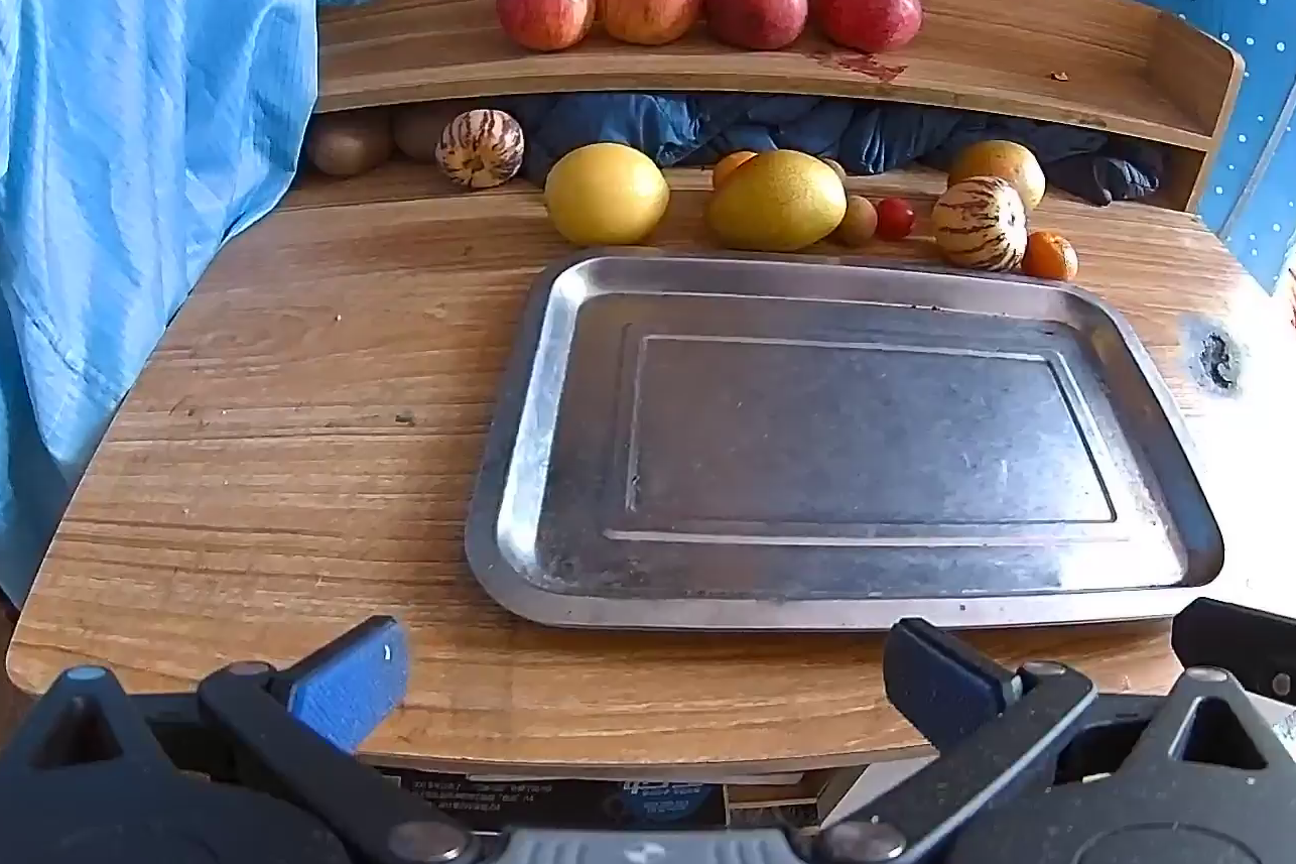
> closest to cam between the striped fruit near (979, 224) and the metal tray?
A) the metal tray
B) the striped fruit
A
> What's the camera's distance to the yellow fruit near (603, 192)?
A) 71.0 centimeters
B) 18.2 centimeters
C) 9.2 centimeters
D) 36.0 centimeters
D
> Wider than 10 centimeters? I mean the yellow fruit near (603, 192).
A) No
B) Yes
A
